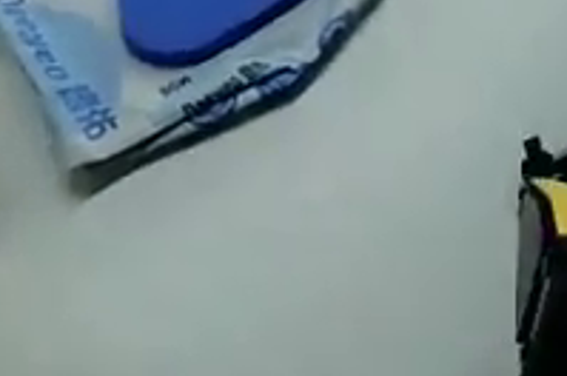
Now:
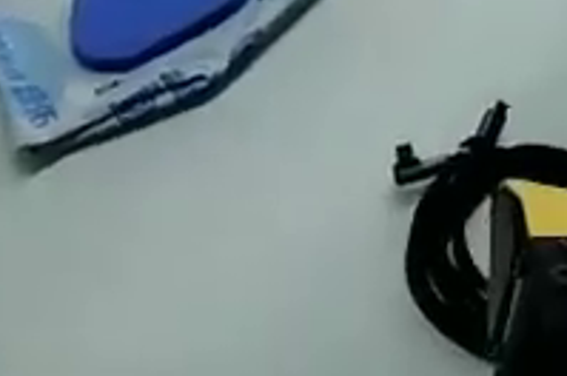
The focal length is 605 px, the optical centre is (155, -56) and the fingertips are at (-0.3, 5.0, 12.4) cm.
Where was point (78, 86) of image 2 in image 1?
[138, 86]
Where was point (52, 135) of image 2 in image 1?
[114, 148]
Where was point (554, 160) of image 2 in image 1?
out of view
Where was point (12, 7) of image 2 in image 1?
out of view
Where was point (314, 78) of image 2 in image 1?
[411, 66]
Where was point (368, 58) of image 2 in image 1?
[466, 42]
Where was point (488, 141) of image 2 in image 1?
out of view
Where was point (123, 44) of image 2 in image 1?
[187, 33]
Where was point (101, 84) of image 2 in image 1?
[166, 81]
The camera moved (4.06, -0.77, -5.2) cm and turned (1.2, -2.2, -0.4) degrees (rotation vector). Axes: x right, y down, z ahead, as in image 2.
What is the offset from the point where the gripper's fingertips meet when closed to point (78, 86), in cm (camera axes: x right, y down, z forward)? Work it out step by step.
Same point in image 1: (138, 86)
Lens distortion: small
Without the rotation = (138, 86) rotated by (-1.2, 2.2, 0.4) degrees = (160, 99)
Disparity in x = 160 − 78 = 82 px
Pixels from centre = 160 − 155 = 5 px
Depth = (focal length × move right − pixels from centre × move ahead) ÷ disparity = (605 × 4.06 − 5 × (-5.2)) ÷ 82 = (2456.3 − (-26)) ÷ 82 = 2482.3 ÷ 82 = 30.3 cm
Right of the camera ≈ -4.0 cm
Down from the camera ≈ 7.4 cm
Offset = (right, down, depth) − fingertips = (-4.0, 7.4, 30.3) − (-0.3, 5.0, 12.4) = (-3.7, 2.4, 17.9) cm
Between the fingers? no
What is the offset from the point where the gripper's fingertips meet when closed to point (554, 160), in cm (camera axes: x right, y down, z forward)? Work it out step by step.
Same point in image 1: out of view, so can't triangulate
Depth by eye ≈ 21.7 cm
Right of the camera ≈ 18.0 cm
Down from the camera ≈ 9.8 cm
Offset = (right, down, depth) − fingertips = (18.0, 9.8, 21.7) − (-0.3, 5.0, 12.4) = (18.3, 4.8, 9.3) cm
Between the fingers? no
